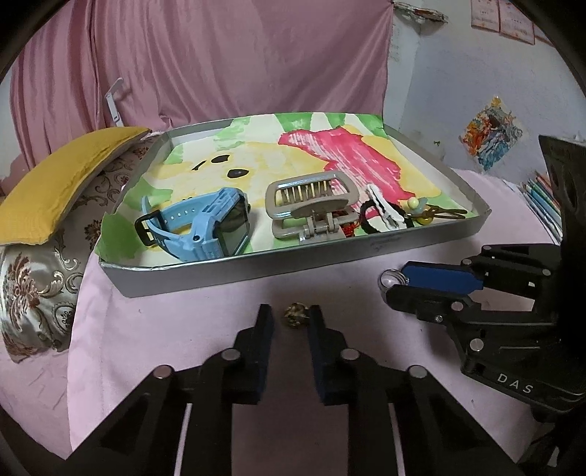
Prompt: the depth at the spot at [185, 80] (cm)? No need to be exact.
Response: The spot at [185, 80] sits about 81 cm away.

Prompt: depth from camera for the spot at [304, 313]
(Unit: cm) No need to be exact.
Response: Maybe 12 cm.

Prompt: Depth to the spot at [373, 314], please. (Unit: cm) No need to be exact.
Response: Maybe 13 cm.

